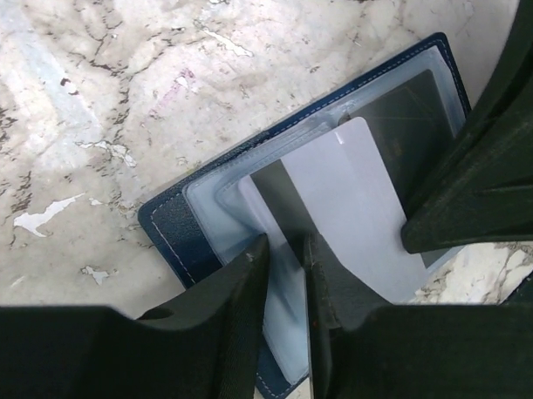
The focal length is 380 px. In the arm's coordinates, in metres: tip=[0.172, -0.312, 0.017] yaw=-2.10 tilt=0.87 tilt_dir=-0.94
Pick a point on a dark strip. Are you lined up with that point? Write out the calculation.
Dark strip: at (271, 179)
Where the gripper would land if lowered straight down: (284, 241)
Error right in the picture ≈ -0.005 m
Error up in the picture ≈ 0.025 m
Picture right, in the arm's axes = (cos(yaw), sin(yaw)) = (cos(-2.10), sin(-2.10)) = (-0.505, -0.863)
Picture up, in the arm's axes = (-sin(yaw), cos(yaw)) = (0.863, -0.505)
Move = error right × picture right + error up × picture up = -0.005 × (-0.505, -0.863) + 0.025 × (0.863, -0.505) = (0.024, -0.008) m
Target = tip + move = (0.172, -0.312) + (0.024, -0.008) = (0.196, -0.320) m
Distance to move = √(0.024² + (-0.008)²) = 0.025 m
Lined up (within 0.02 m)? 0.025 ≥ 0.02, so no
